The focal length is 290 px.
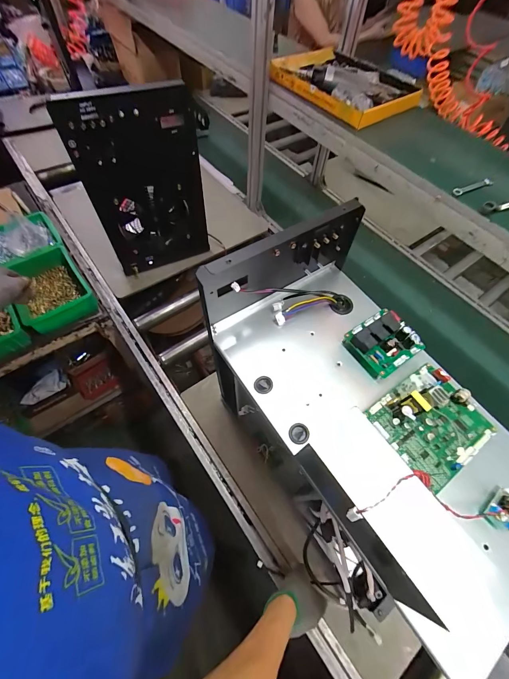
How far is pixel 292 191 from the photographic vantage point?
4.280 ft

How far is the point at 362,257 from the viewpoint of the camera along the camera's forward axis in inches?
47.45

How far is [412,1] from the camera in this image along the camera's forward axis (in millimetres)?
801

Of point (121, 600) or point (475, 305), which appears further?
point (475, 305)

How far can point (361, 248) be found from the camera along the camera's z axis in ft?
3.937

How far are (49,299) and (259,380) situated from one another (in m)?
0.757

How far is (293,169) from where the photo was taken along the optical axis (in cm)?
143.5

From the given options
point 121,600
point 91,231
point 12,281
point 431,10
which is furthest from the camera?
point 91,231

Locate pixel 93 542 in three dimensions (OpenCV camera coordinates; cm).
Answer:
(-14.2, 17.9, 26.3)

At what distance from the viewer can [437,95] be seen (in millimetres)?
1063

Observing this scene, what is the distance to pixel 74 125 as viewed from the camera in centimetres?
58.6

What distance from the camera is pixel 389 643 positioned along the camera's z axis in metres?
0.542

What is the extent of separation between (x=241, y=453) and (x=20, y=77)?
1.961 m

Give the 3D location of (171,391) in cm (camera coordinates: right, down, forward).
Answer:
(-21.7, 13.9, 78.0)

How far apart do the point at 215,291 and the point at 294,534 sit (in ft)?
1.774

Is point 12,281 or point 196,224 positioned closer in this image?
point 12,281

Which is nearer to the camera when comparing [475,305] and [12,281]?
[12,281]

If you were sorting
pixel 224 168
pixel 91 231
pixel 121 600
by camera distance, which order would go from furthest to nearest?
pixel 224 168 → pixel 91 231 → pixel 121 600

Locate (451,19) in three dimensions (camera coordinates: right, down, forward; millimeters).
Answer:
(621, -1007, 904)

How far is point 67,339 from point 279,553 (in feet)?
2.500

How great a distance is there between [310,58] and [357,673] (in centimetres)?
153.2

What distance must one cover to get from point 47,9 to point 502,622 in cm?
168.4

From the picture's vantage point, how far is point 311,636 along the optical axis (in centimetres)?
55.1
